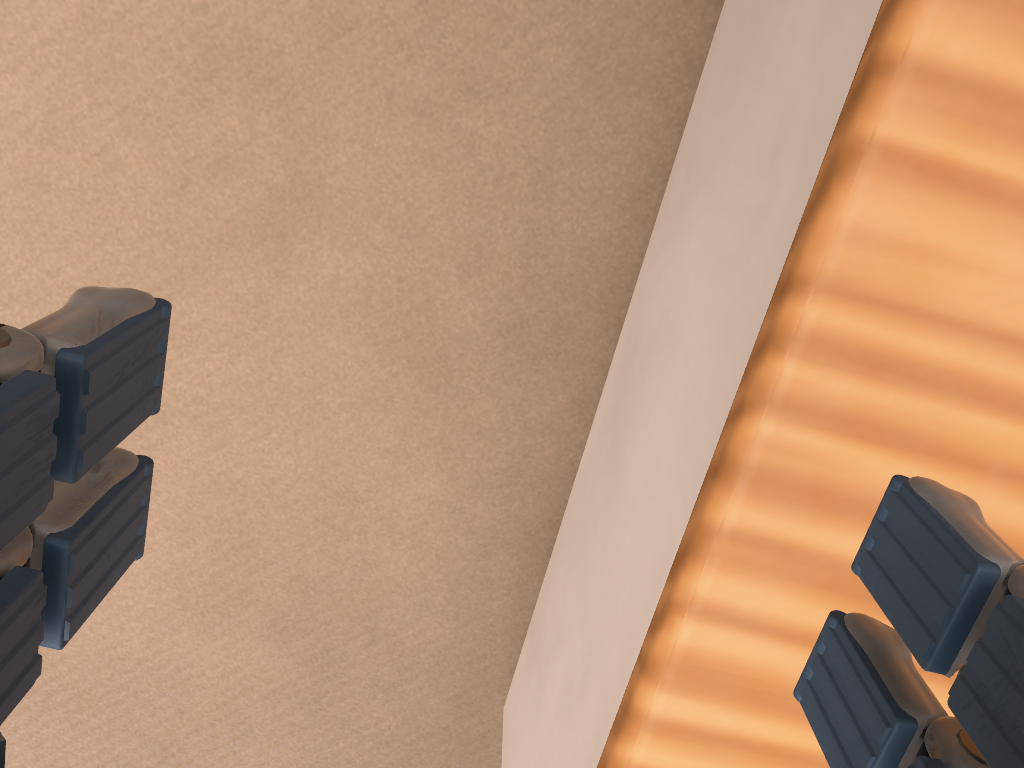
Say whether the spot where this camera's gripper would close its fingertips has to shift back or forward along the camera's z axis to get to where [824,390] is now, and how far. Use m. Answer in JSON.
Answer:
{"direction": "forward", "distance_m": 0.259}

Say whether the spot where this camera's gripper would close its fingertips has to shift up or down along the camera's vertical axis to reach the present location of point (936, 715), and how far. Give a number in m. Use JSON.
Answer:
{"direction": "down", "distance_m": 0.029}

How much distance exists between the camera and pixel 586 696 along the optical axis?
0.80 meters

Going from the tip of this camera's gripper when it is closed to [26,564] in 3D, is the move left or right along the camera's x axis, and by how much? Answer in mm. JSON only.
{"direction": "left", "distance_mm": 65}

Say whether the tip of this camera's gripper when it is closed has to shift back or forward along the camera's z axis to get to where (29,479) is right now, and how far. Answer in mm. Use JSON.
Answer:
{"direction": "back", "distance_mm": 47}

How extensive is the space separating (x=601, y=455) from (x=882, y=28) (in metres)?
0.68

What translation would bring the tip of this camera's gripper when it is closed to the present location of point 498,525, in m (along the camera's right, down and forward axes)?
(-0.019, 0.185, 1.106)

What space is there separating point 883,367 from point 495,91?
75.3cm

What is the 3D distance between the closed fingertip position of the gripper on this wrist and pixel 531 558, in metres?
1.15

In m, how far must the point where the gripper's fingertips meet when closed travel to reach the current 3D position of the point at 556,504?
1.10

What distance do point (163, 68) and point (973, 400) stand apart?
3.218 feet

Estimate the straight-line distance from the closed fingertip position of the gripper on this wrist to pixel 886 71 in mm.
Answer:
306

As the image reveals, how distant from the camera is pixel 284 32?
102.1cm

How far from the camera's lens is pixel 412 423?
1198mm

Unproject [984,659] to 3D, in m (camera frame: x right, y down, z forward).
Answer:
(0.062, 0.036, 0.112)

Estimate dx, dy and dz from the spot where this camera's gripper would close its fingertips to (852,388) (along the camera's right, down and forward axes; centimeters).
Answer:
(16.1, -2.0, 25.8)

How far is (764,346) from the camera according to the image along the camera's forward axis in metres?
0.41

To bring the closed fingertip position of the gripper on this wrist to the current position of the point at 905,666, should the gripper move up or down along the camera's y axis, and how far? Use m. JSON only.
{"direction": "down", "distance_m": 0.025}

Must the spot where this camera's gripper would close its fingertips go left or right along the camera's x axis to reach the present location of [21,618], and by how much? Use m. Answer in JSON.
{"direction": "left", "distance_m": 0.061}

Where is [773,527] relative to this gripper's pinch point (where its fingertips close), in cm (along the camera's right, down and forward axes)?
(13.2, 5.0, 28.5)
